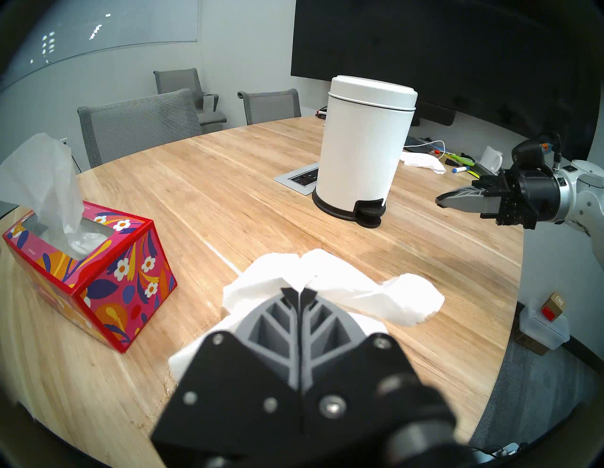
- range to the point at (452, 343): 29.1cm
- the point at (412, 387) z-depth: 5.6cm
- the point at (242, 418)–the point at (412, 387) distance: 4.5cm
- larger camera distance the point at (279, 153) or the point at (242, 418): the point at (279, 153)
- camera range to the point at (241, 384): 6.1cm
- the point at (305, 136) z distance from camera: 99.9cm
